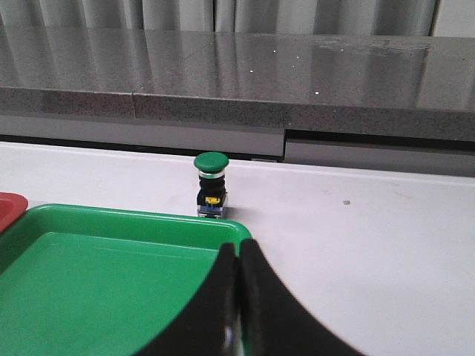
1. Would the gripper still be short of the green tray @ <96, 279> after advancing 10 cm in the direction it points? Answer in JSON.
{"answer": true}
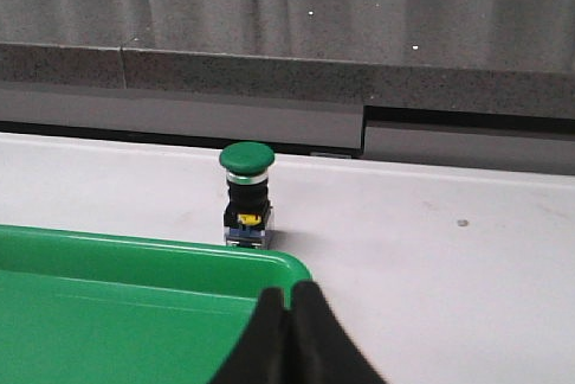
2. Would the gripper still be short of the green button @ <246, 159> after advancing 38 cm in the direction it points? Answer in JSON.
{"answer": false}
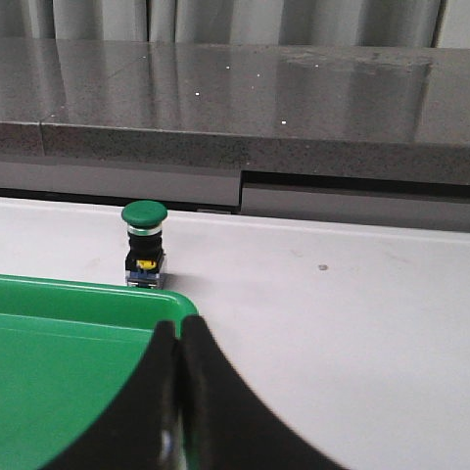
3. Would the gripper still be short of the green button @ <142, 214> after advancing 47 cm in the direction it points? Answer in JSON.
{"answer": false}
